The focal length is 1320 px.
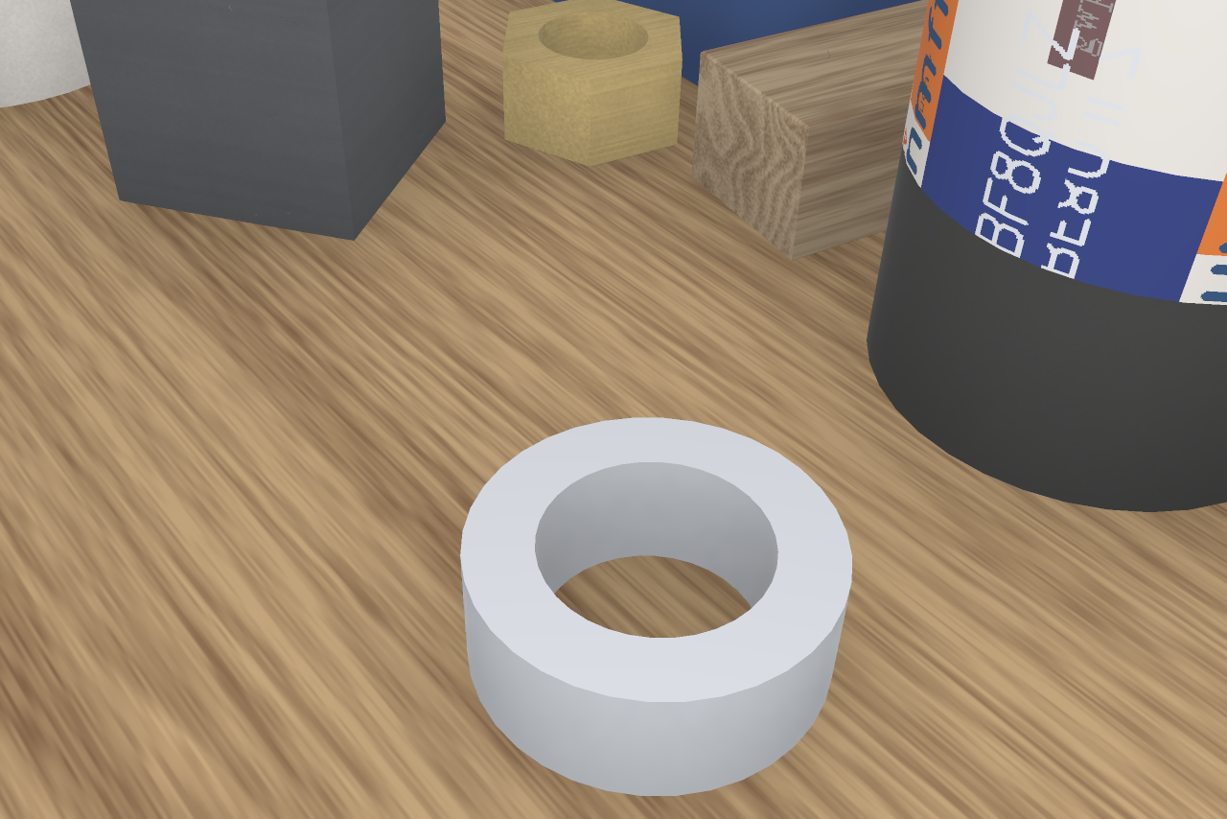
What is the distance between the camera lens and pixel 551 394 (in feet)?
0.74

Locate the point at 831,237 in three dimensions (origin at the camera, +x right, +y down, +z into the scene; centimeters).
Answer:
(4.3, -3.4, 26.2)

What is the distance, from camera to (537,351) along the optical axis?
0.24m

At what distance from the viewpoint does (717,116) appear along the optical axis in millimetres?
267

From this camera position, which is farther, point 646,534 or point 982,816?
point 646,534

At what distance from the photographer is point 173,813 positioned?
16.2 cm

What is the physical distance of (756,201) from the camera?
264 mm

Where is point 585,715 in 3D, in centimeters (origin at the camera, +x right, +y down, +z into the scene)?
(-0.3, 3.7, 15.8)

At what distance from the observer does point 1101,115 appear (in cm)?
17.1

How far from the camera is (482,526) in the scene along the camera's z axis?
0.17m

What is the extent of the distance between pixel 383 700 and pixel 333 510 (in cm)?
3.8

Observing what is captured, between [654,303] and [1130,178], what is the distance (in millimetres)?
96

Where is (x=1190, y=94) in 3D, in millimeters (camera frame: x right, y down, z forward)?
(72, -39, 165)

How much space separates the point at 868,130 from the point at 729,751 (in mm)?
133

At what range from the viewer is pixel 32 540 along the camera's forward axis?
0.20 m

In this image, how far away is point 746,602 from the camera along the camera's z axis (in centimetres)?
19.1

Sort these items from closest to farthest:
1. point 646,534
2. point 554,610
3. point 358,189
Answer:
point 554,610, point 646,534, point 358,189

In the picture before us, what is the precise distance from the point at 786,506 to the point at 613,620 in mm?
30

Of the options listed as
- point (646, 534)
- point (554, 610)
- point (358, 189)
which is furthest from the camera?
point (358, 189)

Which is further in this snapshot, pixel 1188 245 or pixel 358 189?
pixel 358 189

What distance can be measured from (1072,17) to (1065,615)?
0.273 feet

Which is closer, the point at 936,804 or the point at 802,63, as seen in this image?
the point at 936,804
